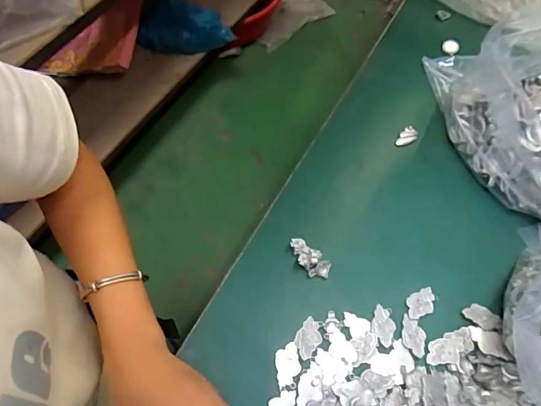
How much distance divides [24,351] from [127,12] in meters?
1.127

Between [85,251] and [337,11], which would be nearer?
[85,251]

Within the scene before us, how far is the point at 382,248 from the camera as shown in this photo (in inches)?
17.48

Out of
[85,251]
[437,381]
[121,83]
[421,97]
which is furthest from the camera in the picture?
[121,83]

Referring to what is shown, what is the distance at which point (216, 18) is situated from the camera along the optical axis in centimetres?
112.2

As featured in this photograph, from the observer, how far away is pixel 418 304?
416 millimetres

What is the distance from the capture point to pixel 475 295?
0.428 meters

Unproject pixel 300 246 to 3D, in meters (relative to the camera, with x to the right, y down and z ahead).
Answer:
(0.029, 0.045, 0.423)

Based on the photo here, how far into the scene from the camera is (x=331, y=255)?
430mm

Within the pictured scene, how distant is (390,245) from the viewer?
17.57 inches

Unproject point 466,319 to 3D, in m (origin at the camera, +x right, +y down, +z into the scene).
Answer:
(0.185, 0.111, 0.415)

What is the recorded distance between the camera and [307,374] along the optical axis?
369 mm

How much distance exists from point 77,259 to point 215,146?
3.407 ft

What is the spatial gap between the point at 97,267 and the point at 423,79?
1.530ft

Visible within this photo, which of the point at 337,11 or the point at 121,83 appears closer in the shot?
the point at 121,83

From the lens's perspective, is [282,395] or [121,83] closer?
[282,395]

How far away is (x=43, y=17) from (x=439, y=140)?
71.7cm

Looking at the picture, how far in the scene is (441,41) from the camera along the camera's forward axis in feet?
1.928

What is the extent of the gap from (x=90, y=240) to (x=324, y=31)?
1456 millimetres

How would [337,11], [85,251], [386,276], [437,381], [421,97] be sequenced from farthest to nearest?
[337,11], [421,97], [386,276], [437,381], [85,251]

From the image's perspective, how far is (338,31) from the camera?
1569 millimetres

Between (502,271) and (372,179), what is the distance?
0.157m

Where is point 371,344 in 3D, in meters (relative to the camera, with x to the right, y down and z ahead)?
(0.091, 0.130, 0.389)
